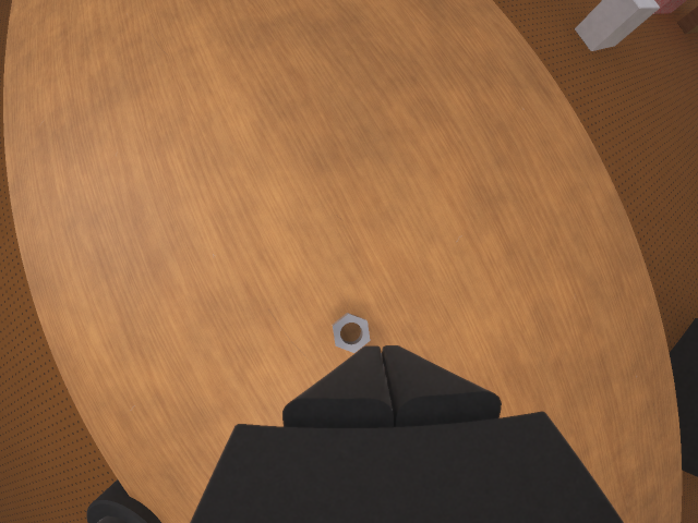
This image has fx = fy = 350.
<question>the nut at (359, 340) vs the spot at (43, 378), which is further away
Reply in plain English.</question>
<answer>I'd go with the spot at (43, 378).</answer>
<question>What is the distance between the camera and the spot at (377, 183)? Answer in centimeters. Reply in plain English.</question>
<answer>27.5 cm or so.</answer>
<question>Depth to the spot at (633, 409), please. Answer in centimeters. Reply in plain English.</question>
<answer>Estimated at 27.9 cm.</answer>
